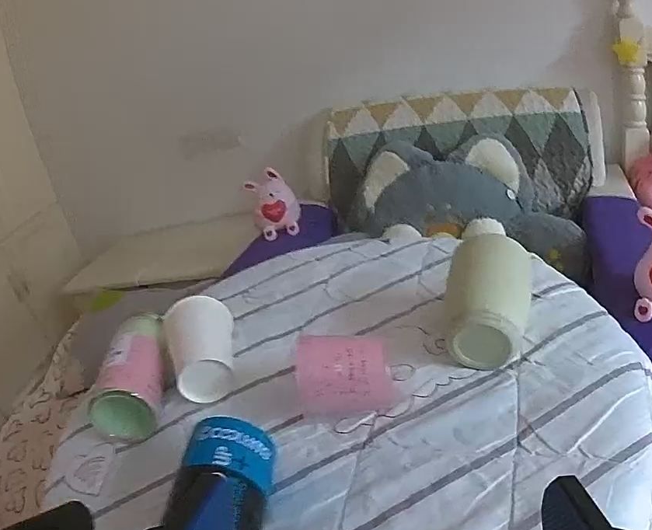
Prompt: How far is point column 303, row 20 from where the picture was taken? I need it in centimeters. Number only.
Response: 126.4

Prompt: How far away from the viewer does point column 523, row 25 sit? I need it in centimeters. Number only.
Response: 105.5

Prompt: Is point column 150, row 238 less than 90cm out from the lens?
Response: No.

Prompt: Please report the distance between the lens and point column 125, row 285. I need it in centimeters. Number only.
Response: 148.9

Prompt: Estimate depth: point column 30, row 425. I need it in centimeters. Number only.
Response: 123.1

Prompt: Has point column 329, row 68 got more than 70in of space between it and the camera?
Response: No.

